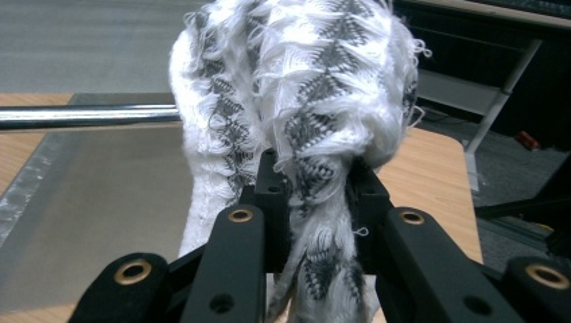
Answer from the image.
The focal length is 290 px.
From where this photo was taken, how far away is the point at column 259, row 135? Round it. Answer: 11 centimetres.
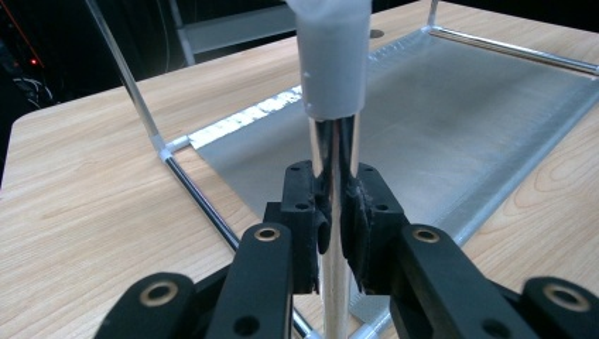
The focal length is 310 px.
From where this photo was taken, how far away is the point at column 440, row 55? Round it. Answer: 46 centimetres.
